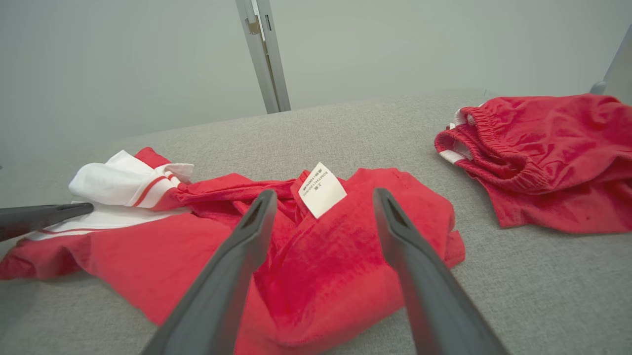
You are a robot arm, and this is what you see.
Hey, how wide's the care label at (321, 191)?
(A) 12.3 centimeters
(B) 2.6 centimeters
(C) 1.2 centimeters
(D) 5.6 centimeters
B
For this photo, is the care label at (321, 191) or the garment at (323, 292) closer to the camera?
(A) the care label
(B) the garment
B
